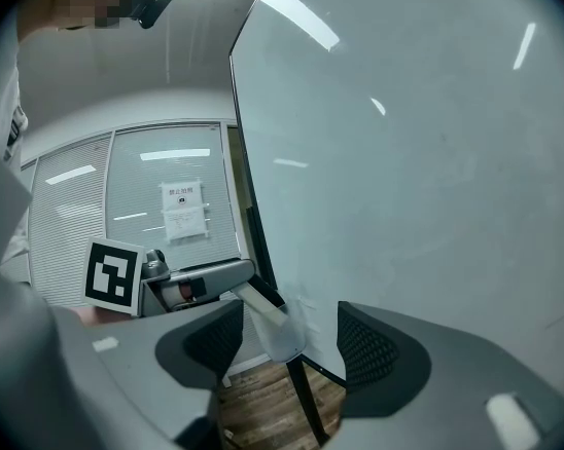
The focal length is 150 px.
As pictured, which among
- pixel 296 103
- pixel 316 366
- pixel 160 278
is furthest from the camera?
pixel 316 366

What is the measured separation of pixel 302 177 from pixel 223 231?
118.8 cm

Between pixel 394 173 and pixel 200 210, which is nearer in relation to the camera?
pixel 394 173

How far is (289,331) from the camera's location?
0.656 ft

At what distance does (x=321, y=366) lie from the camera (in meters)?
0.20

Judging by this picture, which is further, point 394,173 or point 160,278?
point 160,278

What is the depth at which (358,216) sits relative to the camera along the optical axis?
131 mm

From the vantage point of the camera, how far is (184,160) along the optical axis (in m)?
1.21

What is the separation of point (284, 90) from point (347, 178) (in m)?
0.17

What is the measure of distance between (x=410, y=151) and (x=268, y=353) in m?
0.31

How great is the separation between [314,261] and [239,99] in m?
0.41

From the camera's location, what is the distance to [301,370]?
0.922ft

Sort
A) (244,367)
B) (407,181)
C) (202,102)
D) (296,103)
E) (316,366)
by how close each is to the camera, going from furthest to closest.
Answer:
1. (202,102)
2. (244,367)
3. (316,366)
4. (296,103)
5. (407,181)

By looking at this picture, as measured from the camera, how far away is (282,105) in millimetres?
194

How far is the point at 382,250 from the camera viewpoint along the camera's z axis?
0.12 metres

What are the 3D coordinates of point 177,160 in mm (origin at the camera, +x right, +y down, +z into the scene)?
(-922, -569, 1185)

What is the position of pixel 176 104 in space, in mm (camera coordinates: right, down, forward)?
(-1133, -1290, 1246)

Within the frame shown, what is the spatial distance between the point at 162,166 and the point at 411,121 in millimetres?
1586

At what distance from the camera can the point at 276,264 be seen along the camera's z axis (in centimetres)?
27.5

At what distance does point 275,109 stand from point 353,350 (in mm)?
290

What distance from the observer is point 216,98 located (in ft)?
4.75

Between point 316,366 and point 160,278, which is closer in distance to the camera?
point 160,278

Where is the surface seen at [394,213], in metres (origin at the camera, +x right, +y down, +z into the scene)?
(0.087, -0.010, 0.104)
